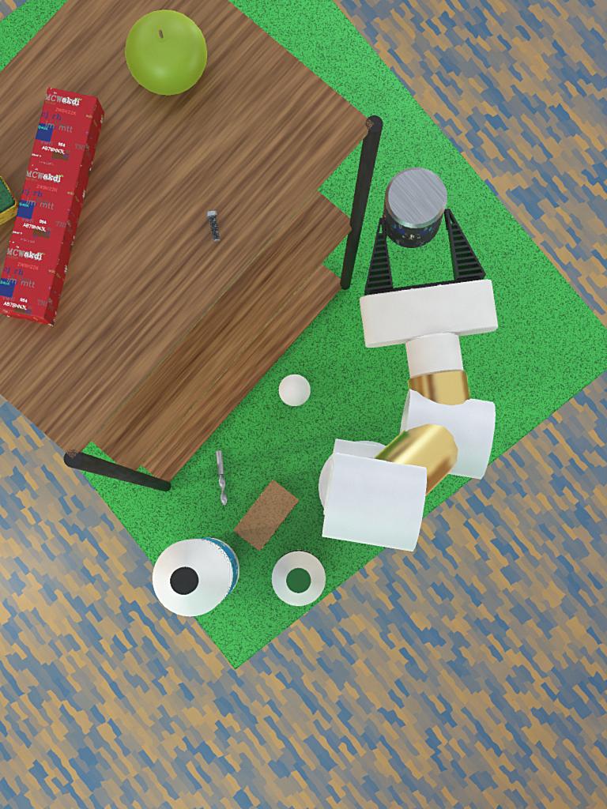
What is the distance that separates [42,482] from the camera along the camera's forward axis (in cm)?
233.6

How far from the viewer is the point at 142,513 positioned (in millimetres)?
1548

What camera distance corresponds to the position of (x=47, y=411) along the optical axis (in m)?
0.92

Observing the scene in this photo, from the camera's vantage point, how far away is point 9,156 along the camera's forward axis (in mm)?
946

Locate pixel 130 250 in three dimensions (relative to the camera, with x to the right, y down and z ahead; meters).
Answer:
(-0.143, -0.128, 0.938)

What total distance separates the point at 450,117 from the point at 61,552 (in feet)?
4.02

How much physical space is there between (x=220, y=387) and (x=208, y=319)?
1.037 ft

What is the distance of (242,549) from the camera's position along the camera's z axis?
1543 mm

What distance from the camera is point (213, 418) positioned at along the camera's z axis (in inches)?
61.16

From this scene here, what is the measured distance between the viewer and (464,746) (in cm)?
228.2

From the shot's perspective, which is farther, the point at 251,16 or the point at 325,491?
the point at 251,16

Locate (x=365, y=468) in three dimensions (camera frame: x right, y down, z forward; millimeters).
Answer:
(68, 70, 1236)

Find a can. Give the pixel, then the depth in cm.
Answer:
[414, 207], 134.2 cm

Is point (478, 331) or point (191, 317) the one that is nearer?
point (191, 317)

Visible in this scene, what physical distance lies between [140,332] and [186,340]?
317 mm

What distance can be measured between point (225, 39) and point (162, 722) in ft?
5.40

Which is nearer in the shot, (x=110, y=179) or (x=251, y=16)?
(x=110, y=179)

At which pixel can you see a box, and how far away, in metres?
[265, 515], 1.519 metres

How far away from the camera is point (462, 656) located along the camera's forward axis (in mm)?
2301
